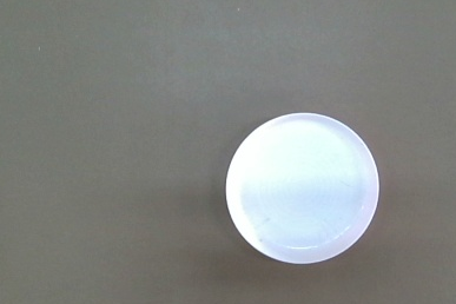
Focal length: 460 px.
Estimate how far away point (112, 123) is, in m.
0.55
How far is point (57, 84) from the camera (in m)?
0.55
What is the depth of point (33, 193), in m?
0.57
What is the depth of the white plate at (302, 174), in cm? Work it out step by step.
Physical size ~ 18.5 cm
Edge pixels: (249, 242), (356, 134)
Apparent size = sqrt((356 - 249)**2 + (242 - 134)**2) = 152 px
Depth = focal length * physical size / apparent size = 460 * 18.5 / 152 = 56.0 cm
